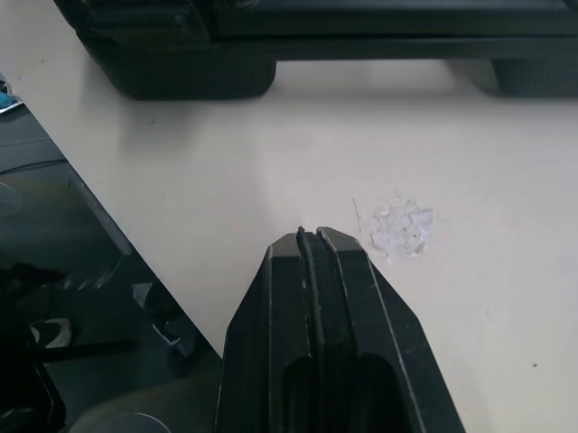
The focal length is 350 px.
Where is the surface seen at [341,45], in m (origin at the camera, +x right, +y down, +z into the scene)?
(0.018, -0.059, 0.120)

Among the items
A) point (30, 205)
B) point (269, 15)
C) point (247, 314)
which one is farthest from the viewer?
point (30, 205)

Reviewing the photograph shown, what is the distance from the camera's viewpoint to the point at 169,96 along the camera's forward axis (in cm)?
14.3

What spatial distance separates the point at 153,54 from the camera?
0.125 metres

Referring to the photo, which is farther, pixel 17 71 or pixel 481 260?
pixel 17 71

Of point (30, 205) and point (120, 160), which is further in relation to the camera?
point (30, 205)

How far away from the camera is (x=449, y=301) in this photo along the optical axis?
11.1 cm

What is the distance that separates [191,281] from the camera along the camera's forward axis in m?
0.115

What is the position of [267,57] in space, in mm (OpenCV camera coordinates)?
(-7, -57, 125)

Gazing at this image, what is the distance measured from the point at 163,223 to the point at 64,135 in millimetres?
62

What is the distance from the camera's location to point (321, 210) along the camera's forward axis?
123mm

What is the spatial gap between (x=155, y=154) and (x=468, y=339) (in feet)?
0.412

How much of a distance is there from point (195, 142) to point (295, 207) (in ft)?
0.156

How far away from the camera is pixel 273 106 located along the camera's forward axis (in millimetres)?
140

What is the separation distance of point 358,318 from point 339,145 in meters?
0.085

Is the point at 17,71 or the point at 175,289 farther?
the point at 17,71

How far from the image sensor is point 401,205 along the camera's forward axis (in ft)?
0.403

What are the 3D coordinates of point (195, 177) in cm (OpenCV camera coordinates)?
(-3.4, -1.5, 13.0)

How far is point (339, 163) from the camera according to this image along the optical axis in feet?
0.425

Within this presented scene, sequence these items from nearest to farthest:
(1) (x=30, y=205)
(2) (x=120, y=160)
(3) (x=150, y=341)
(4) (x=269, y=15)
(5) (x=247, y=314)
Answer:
(5) (x=247, y=314) → (4) (x=269, y=15) → (2) (x=120, y=160) → (1) (x=30, y=205) → (3) (x=150, y=341)

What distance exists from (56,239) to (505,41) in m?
0.352

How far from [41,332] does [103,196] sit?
81.9cm

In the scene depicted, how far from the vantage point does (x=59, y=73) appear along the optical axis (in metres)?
0.161
